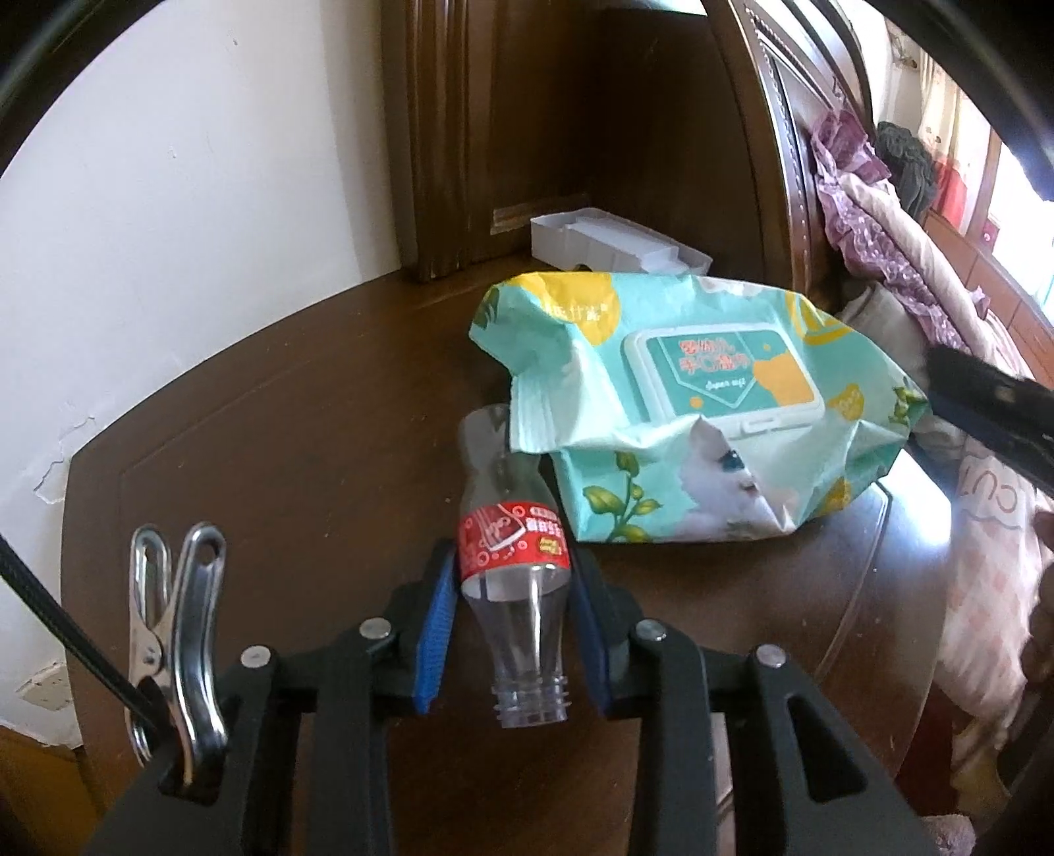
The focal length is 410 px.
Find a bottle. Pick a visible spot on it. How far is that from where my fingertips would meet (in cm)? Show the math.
Where the fingertips would meet: pixel (509, 555), depth ≈ 13.1 cm
Bottle: pixel (514, 557), depth ≈ 9.8 cm
Ahead = object depth − fingertip depth = 9.8 − 13.1 = -3.3 cm
Right of the fingertips ≈ 0.1 cm
Down from the fingertips ≈ -0.8 cm
Distance = √(ahead² + right² + down²) = √((-3.3)² + 0.1² + (-0.8)²) = 3.4 cm
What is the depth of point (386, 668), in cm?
6.8
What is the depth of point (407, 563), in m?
0.129
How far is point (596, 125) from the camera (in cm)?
23.5
